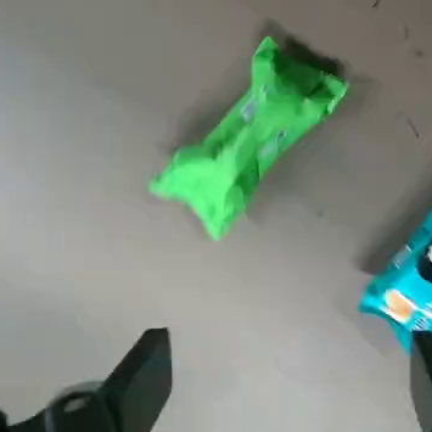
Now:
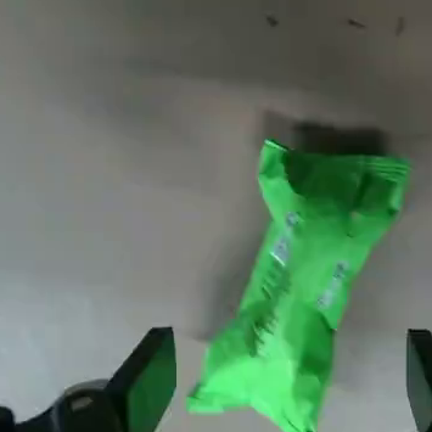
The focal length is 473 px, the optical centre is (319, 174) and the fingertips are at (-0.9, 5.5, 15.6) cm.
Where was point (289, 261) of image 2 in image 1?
[255, 112]
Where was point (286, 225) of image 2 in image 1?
[262, 90]
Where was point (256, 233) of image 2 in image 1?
[233, 96]
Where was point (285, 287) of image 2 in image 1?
[249, 122]
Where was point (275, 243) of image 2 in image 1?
[246, 103]
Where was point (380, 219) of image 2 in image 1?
[318, 111]
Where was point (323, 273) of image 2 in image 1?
[273, 128]
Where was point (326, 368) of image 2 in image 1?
[248, 195]
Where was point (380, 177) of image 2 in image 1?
[327, 88]
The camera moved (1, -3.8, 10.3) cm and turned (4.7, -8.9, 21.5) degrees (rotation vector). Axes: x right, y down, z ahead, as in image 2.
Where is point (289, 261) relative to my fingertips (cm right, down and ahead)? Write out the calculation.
In image 1: (255, 112)
Lens distortion: small
Corrected for the turn = (255, 112) rotated by (-4.7, 8.9, -21.5) degrees = (317, 165)
Parallax in y = 165 - 261 = -96 px
Pixels from centre = 165 - 174 = -9 px
Depth = (focal length * move down - pixels from centre * move ahead) / parallax = (473 * (-3.8) - (-9) * 10.3) / (-96) = (-1797.4 - (-92.7)) / (-96) = -1704.7 / (-96) = 17.8 cm
Right of the camera = (x - centre x) * depth / focal length = (289 - 319) * 17.8 / 473 = -1.1 cm
Down from the camera = (y - centre y) * depth / focal length = (261 - 174) * 17.8 / 473 = 3.3 cm
From the fingertips = (right, down, depth) - fingertips = (-1.1, 3.3, 17.8) - (-0.9, 5.5, 15.6) = (-0.2, -2.2, 2.2) cm
Would the fingertips close on that exact spot? no
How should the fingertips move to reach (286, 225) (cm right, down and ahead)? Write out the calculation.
In image 1: (262, 90)
Lens distortion: small
Corrected for the turn = (262, 90) rotated by (-4.7, 8.9, -21.5) degrees = (315, 142)
Parallax in y = 142 - 225 = -83 px
Pixels from centre = 142 - 174 = -32 px
Depth = (focal length * move down - pixels from centre * move ahead) / parallax = (473 * (-3.8) - (-32) * 10.3) / (-83) = (-1797.4 - (-329.6)) / (-83) = -1467.8 / (-83) = 17.7 cm
Right of the camera = (x - centre x) * depth / focal length = (286 - 319) * 17.7 / 473 = -1.2 cm
Down from the camera = (y - centre y) * depth / focal length = (225 - 174) * 17.7 / 473 = 1.9 cm
From the fingertips = (right, down, depth) - fingertips = (-1.2, 1.9, 17.7) - (-0.9, 5.5, 15.6) = (-0.3, -3.6, 2.1) cm
Would the fingertips close on that exact spot? no
